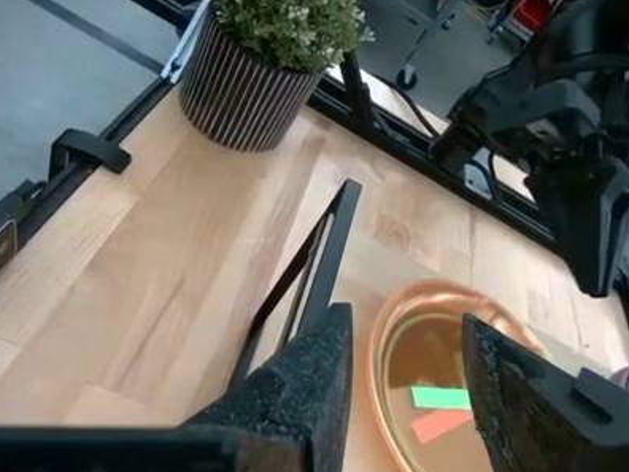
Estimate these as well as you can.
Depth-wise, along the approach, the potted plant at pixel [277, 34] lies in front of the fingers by 38.2 centimetres.
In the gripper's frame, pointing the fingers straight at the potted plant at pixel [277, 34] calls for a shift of 7.5 centimetres left and 6.1 centimetres up.
